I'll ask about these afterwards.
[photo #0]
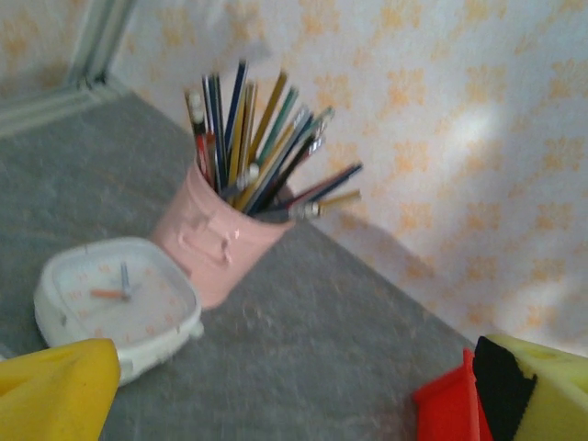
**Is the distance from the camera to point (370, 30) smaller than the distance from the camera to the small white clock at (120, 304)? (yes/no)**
no

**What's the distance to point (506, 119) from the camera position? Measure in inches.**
18.0 inches

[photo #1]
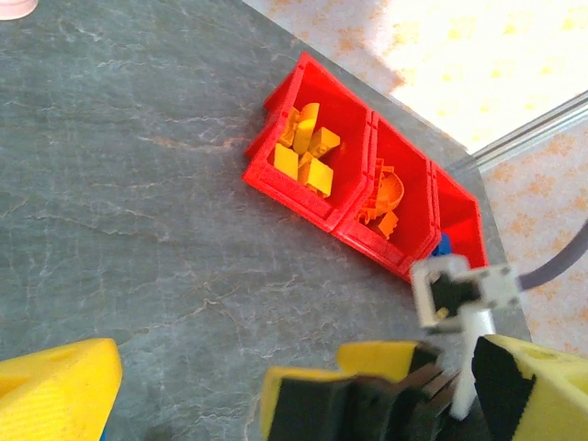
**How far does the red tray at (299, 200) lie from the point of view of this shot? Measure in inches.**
15.2 inches

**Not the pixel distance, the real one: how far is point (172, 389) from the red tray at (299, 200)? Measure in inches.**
8.4 inches

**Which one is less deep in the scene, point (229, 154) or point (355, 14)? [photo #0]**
point (229, 154)

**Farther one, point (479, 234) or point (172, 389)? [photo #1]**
point (479, 234)

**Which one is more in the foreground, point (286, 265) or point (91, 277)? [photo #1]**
point (91, 277)

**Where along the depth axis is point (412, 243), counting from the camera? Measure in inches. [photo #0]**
22.3 inches

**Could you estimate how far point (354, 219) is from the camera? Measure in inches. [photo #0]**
22.1 inches

